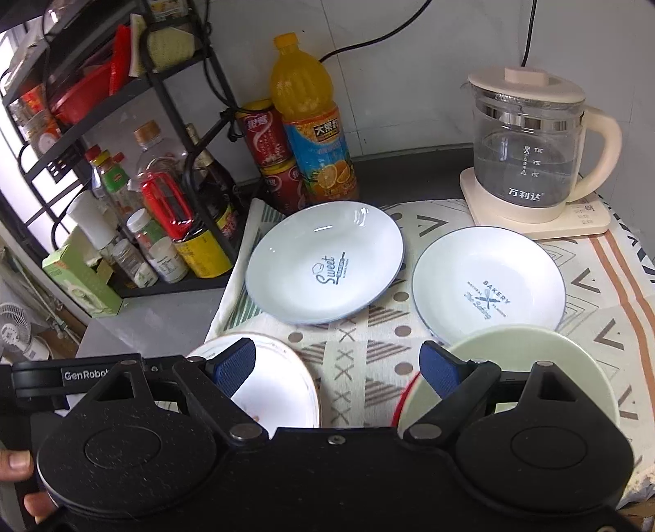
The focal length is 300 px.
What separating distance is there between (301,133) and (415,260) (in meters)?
0.218

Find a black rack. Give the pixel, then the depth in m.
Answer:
(171, 287), 0.442 m

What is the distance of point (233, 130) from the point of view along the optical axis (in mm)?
398

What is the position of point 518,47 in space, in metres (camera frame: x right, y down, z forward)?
(0.273, -0.334, 0.301)

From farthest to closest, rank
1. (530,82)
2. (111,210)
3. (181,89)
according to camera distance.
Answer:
(111,210), (181,89), (530,82)

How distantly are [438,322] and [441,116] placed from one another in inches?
12.80

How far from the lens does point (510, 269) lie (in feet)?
1.029

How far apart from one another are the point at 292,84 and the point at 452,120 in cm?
25.8

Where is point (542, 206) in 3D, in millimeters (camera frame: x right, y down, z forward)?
(247, -77, 300)

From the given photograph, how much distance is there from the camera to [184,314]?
0.414 m

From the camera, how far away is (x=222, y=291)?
0.424 metres

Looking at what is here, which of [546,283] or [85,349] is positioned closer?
[546,283]

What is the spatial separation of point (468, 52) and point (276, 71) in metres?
0.276

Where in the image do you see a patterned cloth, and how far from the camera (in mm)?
[368,368], 291 mm

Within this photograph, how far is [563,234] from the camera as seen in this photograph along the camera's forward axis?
1.022 feet

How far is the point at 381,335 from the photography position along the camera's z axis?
31.3 cm

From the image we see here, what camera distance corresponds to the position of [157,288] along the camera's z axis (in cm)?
45.1

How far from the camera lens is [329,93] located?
345mm

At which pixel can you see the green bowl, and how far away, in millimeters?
(525, 346), 178 millimeters

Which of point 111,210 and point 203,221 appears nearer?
point 203,221
